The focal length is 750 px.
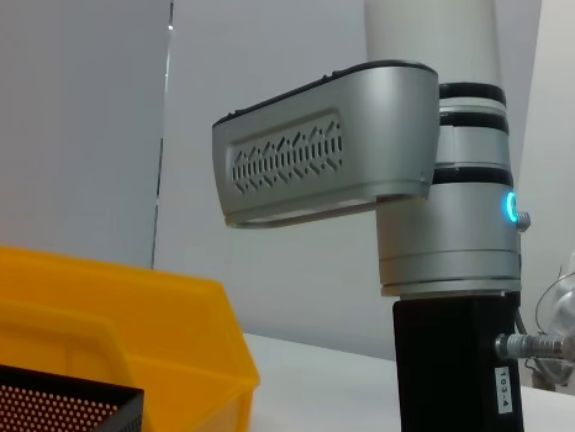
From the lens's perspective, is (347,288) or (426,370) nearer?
(426,370)

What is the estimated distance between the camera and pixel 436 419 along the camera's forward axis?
0.324 meters

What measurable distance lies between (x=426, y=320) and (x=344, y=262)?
0.526m

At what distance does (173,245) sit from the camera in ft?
2.957

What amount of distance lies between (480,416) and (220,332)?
222mm

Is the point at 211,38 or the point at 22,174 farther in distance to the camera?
the point at 211,38

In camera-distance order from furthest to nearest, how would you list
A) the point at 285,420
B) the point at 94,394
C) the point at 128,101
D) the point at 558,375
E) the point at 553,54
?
the point at 553,54
the point at 558,375
the point at 128,101
the point at 285,420
the point at 94,394

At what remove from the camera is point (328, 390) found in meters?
0.688

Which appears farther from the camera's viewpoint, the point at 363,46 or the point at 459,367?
the point at 363,46

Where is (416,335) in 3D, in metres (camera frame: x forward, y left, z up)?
(0.331, -0.056, -0.052)

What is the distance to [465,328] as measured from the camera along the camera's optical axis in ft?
1.039

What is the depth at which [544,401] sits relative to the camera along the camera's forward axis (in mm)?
723

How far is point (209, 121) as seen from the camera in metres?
0.877

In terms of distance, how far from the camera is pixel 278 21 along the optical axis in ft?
2.782

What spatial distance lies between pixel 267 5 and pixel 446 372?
61.5 centimetres

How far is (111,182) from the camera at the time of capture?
79.3cm

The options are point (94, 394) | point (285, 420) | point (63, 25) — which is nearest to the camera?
point (94, 394)

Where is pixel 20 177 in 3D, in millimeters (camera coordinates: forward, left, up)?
(647, 232, 34)

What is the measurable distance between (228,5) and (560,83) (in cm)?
187.1

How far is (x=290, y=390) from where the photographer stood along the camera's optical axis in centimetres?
67.7

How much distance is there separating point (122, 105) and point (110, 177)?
0.255ft

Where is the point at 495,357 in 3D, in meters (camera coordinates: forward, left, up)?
(0.318, -0.086, -0.059)

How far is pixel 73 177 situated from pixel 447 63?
0.478 metres
